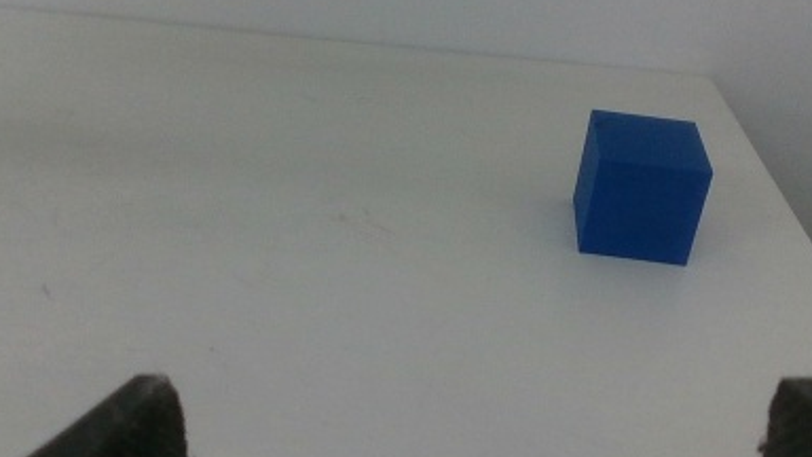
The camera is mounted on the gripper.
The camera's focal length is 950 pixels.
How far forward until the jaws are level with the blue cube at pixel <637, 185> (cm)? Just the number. 30.5
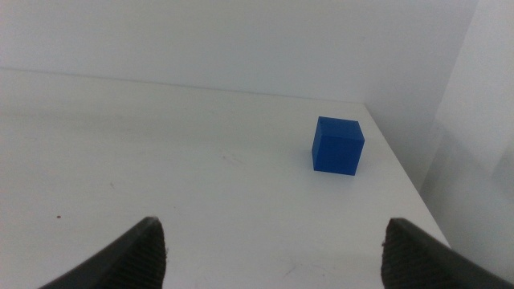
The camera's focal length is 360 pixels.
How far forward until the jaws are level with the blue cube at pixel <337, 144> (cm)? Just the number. 30.5
